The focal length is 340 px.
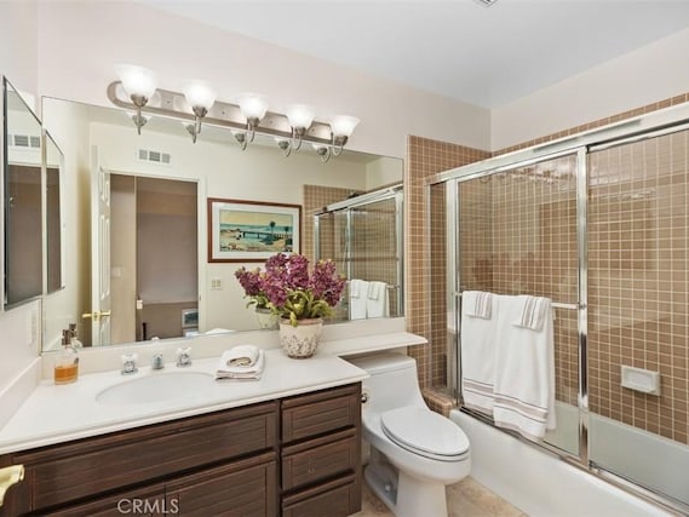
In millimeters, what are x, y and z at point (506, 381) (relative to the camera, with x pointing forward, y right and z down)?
(1863, 872, 665)

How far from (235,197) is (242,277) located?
0.44 meters

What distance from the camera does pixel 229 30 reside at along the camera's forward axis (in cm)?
180

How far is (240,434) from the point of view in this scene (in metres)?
1.25

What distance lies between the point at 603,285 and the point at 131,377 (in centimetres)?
259

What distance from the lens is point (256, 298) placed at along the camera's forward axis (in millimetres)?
1843

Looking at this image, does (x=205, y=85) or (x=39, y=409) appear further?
(x=205, y=85)

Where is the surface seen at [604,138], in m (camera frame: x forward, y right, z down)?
(1.53, 1.15, -0.53)

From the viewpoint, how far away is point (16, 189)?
3.50ft

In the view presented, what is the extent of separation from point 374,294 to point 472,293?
608mm

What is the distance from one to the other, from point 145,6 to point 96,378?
67.8 inches

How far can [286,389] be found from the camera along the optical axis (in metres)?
1.33

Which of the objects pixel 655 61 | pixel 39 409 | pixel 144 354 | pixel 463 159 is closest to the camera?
pixel 39 409

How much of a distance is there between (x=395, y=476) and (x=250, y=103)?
2097 mm

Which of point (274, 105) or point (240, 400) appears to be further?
point (274, 105)

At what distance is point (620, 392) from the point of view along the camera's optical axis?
6.77 feet

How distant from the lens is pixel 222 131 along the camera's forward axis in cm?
179

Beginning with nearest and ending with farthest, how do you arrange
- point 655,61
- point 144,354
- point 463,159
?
1. point 144,354
2. point 655,61
3. point 463,159

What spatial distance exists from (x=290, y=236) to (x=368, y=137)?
859 mm

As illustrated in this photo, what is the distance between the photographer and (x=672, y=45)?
1.86 m

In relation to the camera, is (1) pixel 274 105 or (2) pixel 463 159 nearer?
(1) pixel 274 105

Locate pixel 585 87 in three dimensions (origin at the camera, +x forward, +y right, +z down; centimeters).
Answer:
(222, 154, -109)

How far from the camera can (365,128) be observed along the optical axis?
223 cm
